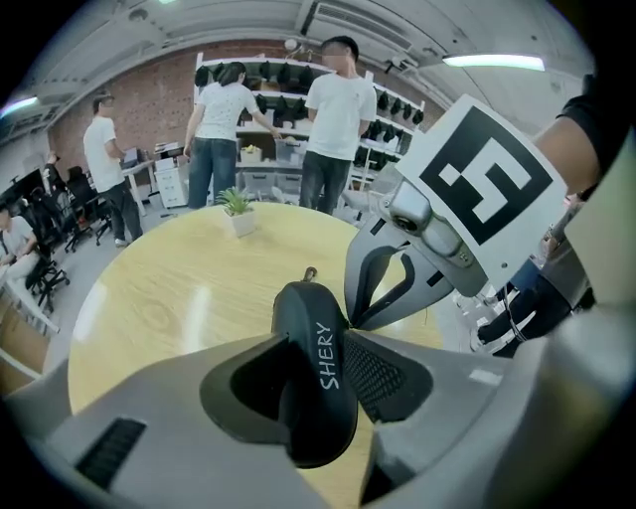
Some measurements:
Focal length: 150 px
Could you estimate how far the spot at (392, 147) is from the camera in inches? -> 73.7 inches
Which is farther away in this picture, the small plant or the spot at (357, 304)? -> The small plant
